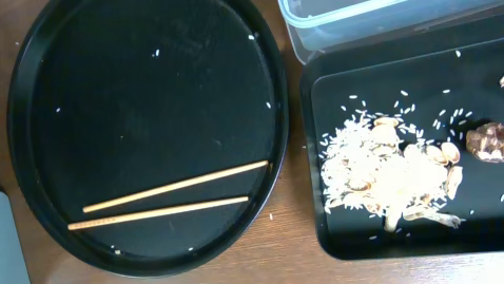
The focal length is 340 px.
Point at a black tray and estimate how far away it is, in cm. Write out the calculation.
Position in the image: (413, 63)
Edges: (427, 32), (439, 254)
Size in the image = sqrt((439 - 427)^2 + (254 - 32)^2) = 222 px
Actual size: about 19.9 cm
Depth = focal length * actual size / size in the image = 340 * 19.9 / 222 = 30.5 cm
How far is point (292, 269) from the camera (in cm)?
36.6
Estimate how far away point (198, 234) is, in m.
0.394
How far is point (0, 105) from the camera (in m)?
0.475
